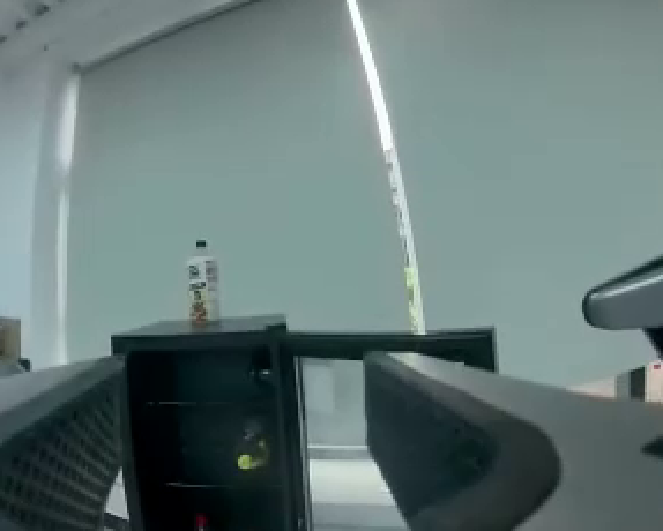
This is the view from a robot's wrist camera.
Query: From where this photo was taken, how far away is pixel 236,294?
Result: 4.9 feet.
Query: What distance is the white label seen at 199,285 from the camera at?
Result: 3.0 feet.
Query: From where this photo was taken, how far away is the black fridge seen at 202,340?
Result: 2.4 feet.
